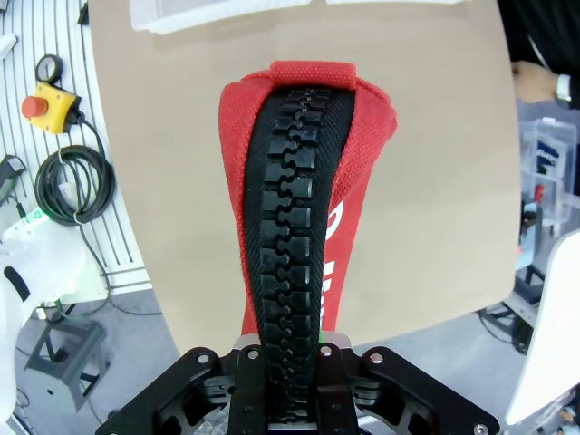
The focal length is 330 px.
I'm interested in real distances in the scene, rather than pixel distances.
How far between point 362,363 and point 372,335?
435 millimetres

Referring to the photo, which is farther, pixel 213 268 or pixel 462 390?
pixel 462 390

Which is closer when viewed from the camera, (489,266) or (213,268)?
(213,268)

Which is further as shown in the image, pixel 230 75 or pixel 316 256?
pixel 230 75

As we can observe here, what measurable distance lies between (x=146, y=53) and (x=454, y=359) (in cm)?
196.9

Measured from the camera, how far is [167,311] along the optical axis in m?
0.46

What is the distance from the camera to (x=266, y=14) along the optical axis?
1.152 feet

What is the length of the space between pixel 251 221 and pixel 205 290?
397mm

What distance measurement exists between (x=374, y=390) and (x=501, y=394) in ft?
8.38

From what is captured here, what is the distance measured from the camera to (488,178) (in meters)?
0.43

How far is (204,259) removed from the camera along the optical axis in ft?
1.44

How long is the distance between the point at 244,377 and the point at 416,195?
1.319ft

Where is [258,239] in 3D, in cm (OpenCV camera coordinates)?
(-0.8, 0.4, 8.4)

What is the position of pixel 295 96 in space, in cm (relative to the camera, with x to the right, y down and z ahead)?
(0.2, -3.7, 9.0)

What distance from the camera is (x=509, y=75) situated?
15.27 inches

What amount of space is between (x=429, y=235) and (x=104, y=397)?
2.01 metres

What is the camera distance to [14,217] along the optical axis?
51.3 centimetres

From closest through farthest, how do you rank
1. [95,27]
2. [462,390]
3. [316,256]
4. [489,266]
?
[316,256]
[95,27]
[489,266]
[462,390]

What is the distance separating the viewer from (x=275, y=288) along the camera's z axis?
84 mm

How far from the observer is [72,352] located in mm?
1191

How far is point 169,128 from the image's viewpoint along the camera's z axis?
385 mm

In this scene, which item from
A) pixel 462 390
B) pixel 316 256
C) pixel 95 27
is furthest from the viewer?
pixel 462 390

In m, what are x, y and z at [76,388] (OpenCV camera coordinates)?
(-0.948, 0.731, 1.112)
